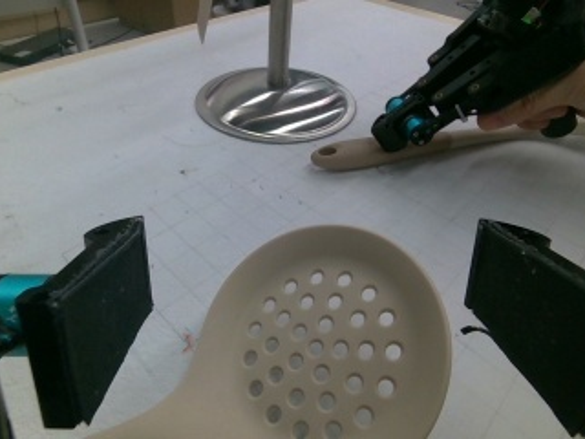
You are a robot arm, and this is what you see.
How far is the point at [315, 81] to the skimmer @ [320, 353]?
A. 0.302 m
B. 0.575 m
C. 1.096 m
A. 0.302 m
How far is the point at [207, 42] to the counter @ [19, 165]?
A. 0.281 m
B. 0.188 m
A. 0.281 m
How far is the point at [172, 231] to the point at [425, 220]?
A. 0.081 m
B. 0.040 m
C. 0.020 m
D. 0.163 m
D. 0.163 m
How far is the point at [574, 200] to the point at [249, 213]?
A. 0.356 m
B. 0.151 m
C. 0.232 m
C. 0.232 m
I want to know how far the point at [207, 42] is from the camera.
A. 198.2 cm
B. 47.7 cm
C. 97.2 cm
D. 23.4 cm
B. 47.7 cm
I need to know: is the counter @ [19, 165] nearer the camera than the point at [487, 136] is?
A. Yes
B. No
A. Yes
